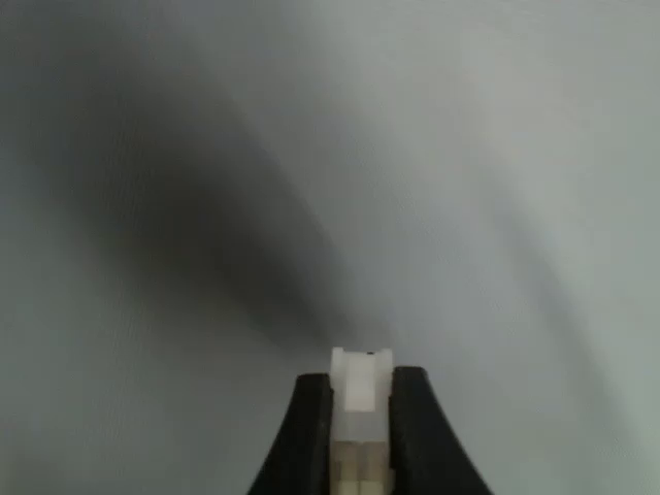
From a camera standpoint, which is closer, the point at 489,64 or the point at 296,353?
the point at 489,64

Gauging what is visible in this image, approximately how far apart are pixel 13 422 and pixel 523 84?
0.454 ft

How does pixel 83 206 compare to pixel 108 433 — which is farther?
pixel 108 433

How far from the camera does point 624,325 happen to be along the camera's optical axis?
0.474 ft

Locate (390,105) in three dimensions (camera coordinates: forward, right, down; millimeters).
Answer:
(124, 12, -28)

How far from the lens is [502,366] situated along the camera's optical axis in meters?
0.148

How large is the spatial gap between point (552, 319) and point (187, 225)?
8.4 cm

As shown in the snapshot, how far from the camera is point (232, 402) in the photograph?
0.151 m

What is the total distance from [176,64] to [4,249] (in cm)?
5.5

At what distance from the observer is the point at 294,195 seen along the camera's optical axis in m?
0.131

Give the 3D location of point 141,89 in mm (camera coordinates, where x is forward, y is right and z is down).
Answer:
(122, -36, -31)

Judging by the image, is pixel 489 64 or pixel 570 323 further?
pixel 570 323

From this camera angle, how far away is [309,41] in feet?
0.390

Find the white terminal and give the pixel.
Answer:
(360,388)

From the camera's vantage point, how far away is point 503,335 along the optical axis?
0.475 ft

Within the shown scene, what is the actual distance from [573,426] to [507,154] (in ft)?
0.238

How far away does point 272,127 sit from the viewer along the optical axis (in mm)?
125

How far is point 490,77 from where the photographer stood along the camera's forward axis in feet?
0.400
